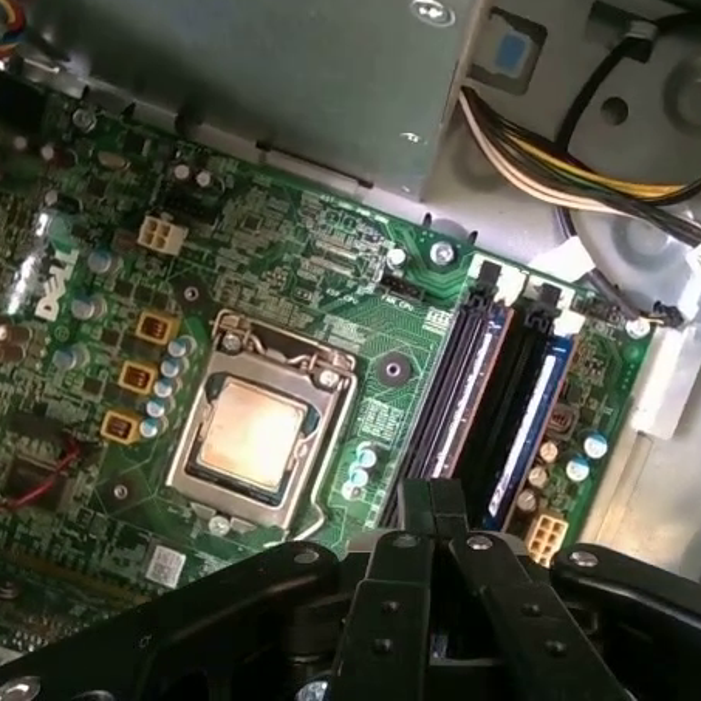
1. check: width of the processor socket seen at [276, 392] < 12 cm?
yes
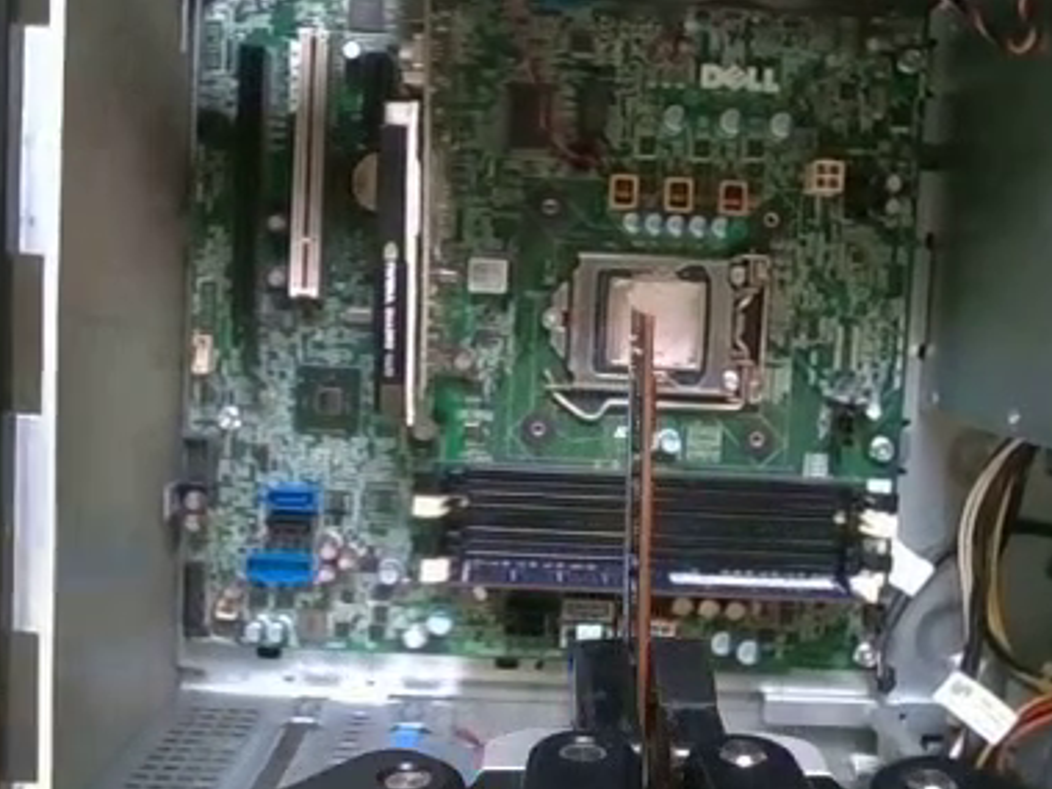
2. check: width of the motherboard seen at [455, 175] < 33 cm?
yes
